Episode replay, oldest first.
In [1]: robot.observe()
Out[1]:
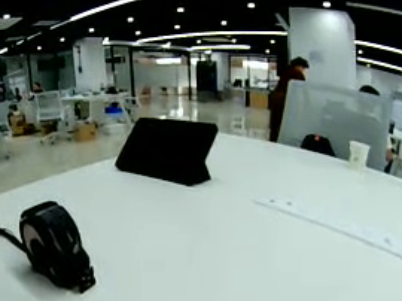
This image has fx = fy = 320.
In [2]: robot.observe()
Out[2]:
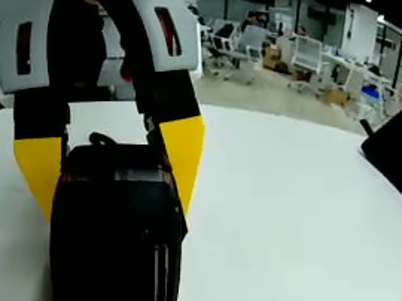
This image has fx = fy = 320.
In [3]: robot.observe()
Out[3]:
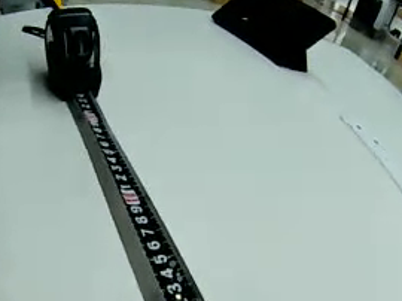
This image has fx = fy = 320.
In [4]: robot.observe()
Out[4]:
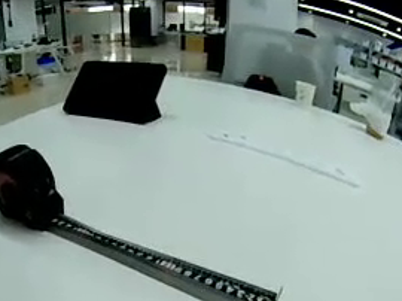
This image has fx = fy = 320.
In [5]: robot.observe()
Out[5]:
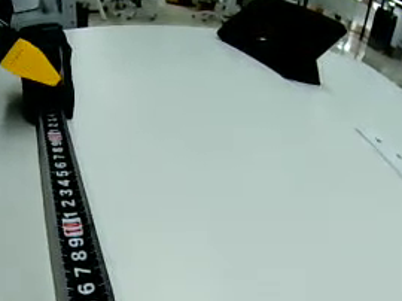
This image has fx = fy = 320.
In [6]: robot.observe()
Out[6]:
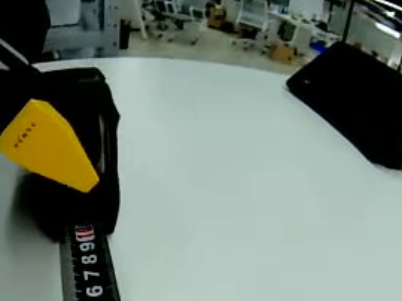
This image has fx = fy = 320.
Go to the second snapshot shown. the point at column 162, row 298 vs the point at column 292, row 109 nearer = the point at column 162, row 298
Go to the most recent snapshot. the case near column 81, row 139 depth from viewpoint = 151 millimetres
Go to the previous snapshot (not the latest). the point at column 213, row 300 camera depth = 155 millimetres
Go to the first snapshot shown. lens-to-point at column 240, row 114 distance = 5606 millimetres
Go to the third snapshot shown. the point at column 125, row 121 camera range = 287 millimetres
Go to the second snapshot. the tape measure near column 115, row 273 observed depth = 94 millimetres
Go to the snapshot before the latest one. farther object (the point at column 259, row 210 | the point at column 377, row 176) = the point at column 377, row 176
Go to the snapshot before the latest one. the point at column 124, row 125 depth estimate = 278 millimetres
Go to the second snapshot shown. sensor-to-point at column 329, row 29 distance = 4868 millimetres
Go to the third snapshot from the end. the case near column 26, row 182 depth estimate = 287 millimetres
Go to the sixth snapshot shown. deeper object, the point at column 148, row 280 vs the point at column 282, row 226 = the point at column 282, row 226
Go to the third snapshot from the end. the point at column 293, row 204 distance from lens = 427 millimetres
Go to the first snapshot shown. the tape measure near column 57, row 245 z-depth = 294 millimetres
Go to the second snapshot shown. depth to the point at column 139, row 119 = 420 millimetres
